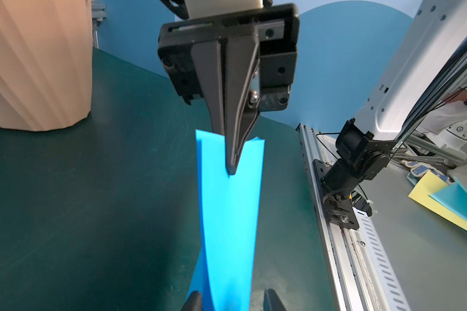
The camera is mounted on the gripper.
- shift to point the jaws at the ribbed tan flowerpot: 22.7 centimeters left; 12.2 centimeters up.
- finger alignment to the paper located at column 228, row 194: 0.3 centimeters left; 2.7 centimeters up.
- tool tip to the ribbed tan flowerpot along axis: 19.5 centimeters.
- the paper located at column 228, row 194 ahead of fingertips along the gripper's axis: 3.6 centimeters.
